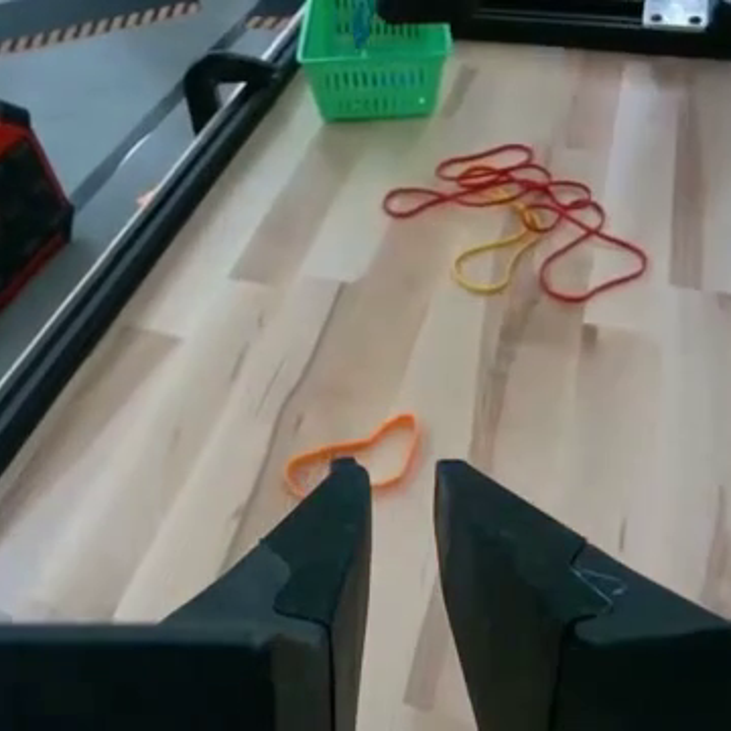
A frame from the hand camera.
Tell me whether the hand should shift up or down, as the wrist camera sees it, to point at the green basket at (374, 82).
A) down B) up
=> B
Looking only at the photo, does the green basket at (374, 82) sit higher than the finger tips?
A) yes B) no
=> A
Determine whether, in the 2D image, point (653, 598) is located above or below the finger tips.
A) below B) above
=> A
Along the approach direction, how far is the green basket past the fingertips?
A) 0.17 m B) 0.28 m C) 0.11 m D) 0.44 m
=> D
